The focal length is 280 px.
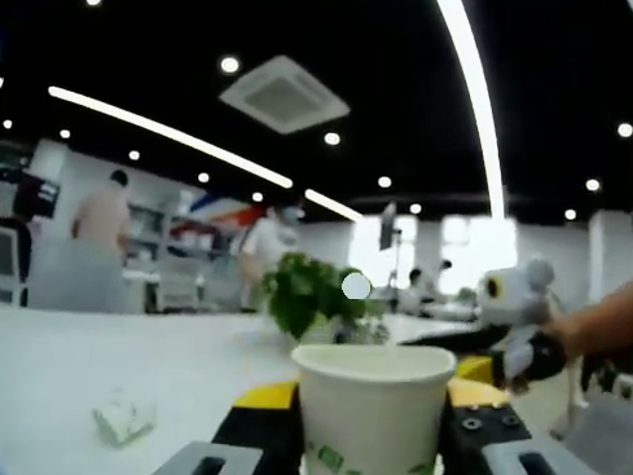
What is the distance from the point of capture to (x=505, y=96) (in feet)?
6.575

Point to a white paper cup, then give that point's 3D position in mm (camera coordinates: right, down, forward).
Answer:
[372, 445], at (16, 69, 71)

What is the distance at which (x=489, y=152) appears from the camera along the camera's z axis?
96.68 inches

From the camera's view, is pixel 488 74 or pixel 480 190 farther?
pixel 480 190

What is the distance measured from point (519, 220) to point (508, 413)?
5.831 m

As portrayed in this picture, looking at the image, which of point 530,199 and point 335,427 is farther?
point 530,199

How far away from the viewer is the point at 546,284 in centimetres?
21.0

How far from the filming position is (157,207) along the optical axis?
468.0 cm

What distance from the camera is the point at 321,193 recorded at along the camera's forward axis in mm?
5886

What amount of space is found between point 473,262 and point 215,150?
4.962 m

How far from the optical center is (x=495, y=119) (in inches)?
95.17

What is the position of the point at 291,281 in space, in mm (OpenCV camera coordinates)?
(-66, 116, 728)

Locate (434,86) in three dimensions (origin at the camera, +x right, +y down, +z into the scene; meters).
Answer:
(1.071, -1.523, 2.233)

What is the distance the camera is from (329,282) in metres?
0.755

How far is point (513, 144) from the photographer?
271.3 cm

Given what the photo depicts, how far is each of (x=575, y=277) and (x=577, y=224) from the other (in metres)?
1.072

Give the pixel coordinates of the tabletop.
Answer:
(49, 401)

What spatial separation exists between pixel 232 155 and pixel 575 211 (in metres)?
6.073

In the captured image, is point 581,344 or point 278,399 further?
point 581,344
